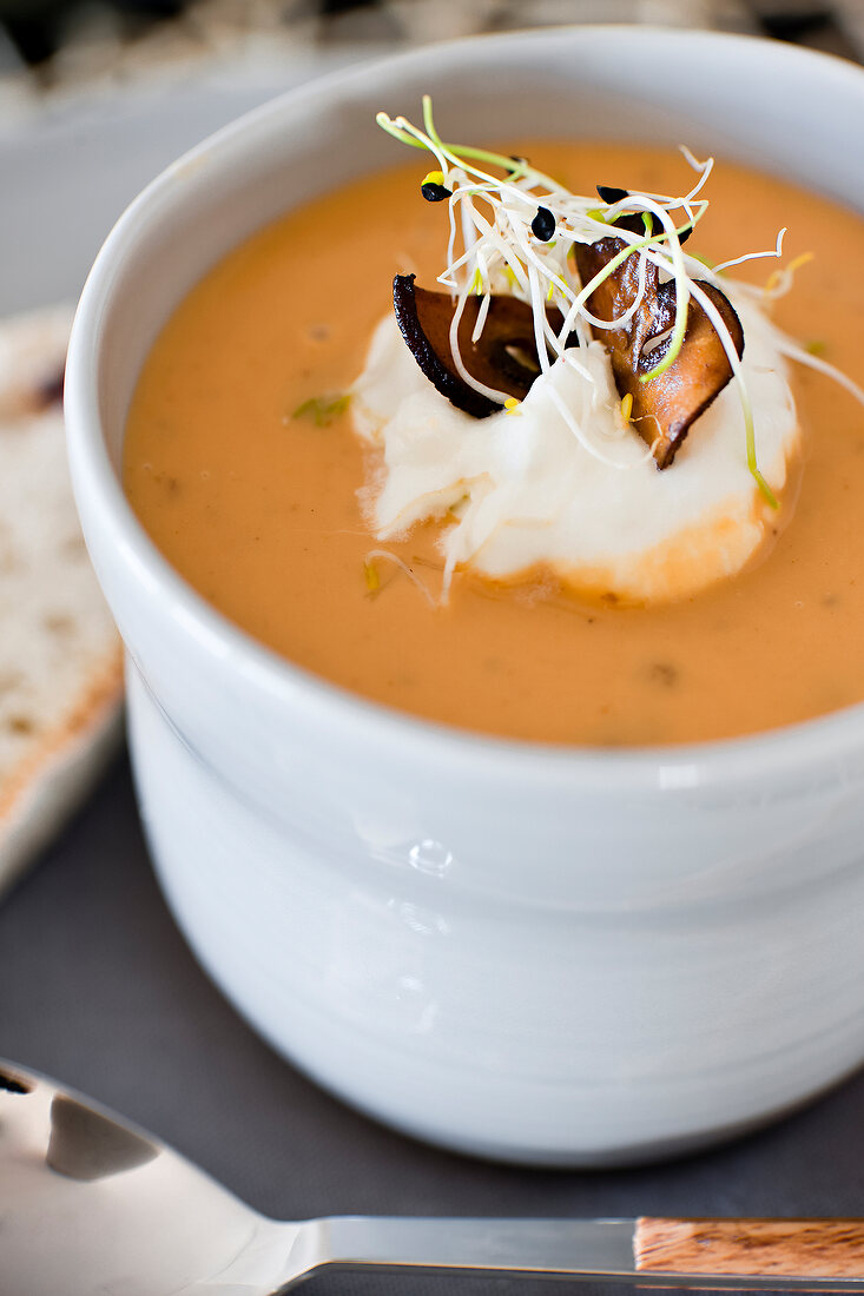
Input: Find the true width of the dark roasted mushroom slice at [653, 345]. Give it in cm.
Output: 1.4 cm
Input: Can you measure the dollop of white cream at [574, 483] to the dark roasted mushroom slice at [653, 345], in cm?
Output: 2.0 cm
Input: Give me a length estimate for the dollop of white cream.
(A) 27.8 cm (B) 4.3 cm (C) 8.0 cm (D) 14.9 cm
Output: B
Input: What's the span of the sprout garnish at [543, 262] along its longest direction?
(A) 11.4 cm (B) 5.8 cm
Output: B
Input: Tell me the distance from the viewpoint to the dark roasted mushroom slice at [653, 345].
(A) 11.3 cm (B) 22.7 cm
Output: B
